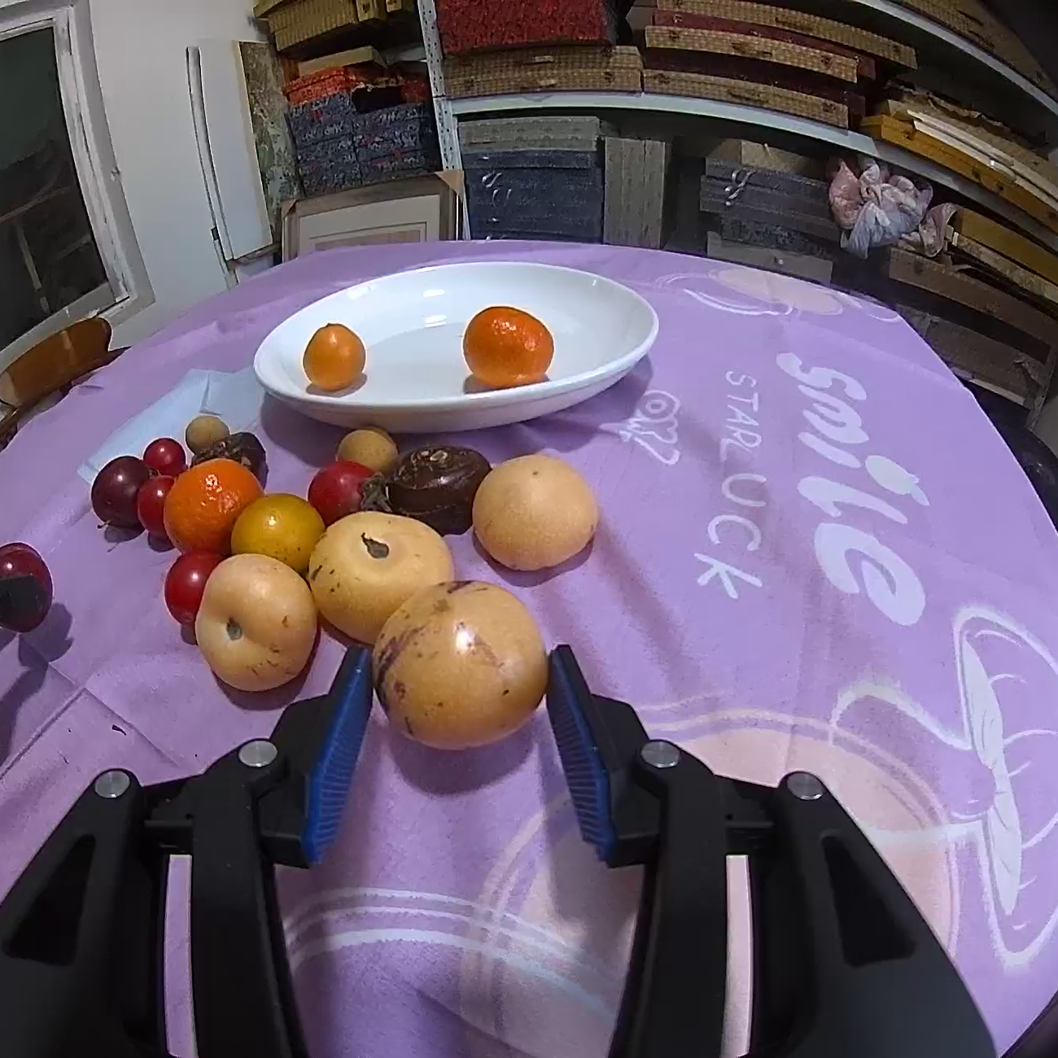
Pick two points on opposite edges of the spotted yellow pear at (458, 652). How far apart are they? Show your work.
Real size: about 4.0 cm
Endpoints: (452, 582), (467, 747)
Apparent size = sqrt((467 - 452)^2 + (747 - 582)^2) = 166 px
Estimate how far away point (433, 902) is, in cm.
10.5
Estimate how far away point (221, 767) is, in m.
0.070
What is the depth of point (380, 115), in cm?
114.5
